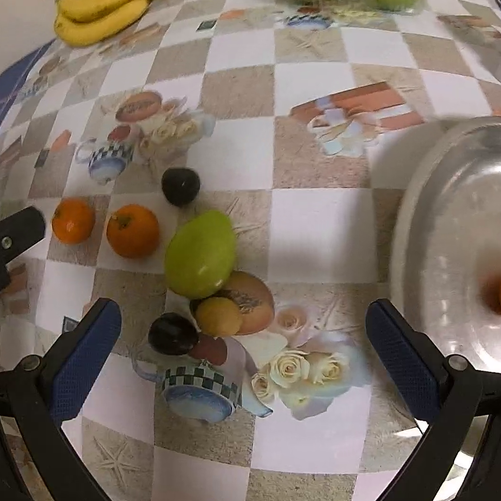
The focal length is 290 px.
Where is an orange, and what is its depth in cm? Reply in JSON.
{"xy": [133, 237], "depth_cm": 17.1}
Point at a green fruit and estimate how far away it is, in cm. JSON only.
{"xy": [199, 260], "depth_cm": 15.0}
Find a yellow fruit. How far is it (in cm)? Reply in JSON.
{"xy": [78, 34], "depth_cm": 32.3}
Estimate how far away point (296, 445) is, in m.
0.13
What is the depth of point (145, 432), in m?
0.15
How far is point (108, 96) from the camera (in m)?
0.27
